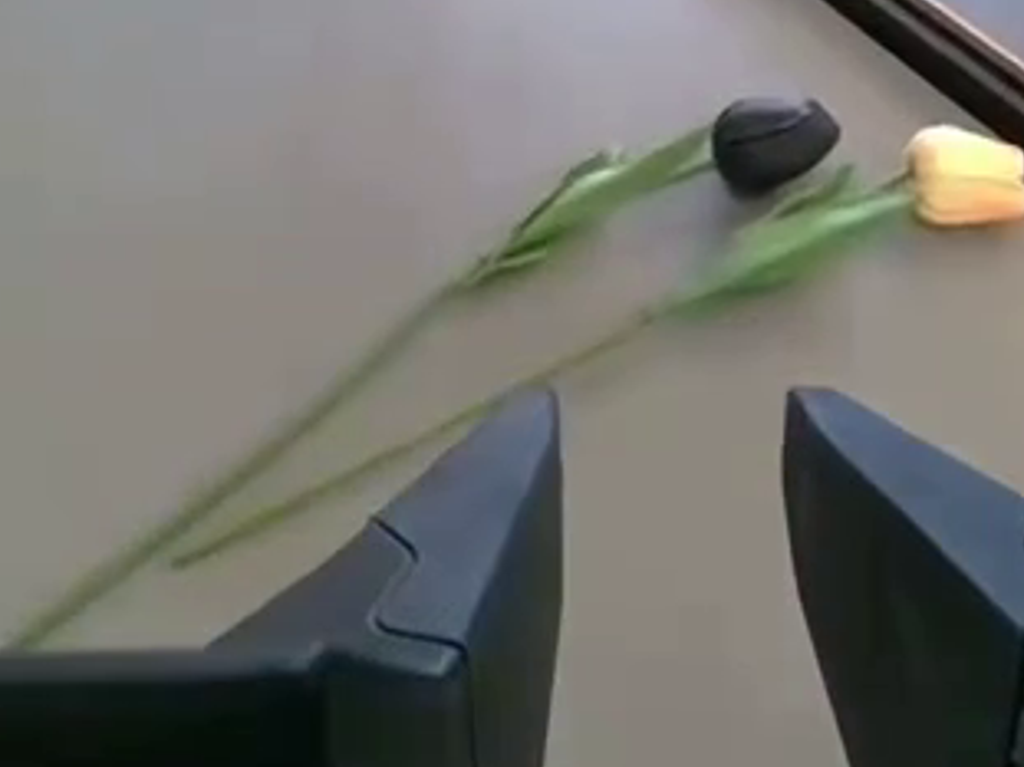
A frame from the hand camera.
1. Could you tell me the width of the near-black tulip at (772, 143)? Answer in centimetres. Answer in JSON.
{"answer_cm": 4.5}
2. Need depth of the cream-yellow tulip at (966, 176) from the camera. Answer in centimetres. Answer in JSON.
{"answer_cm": 38.4}
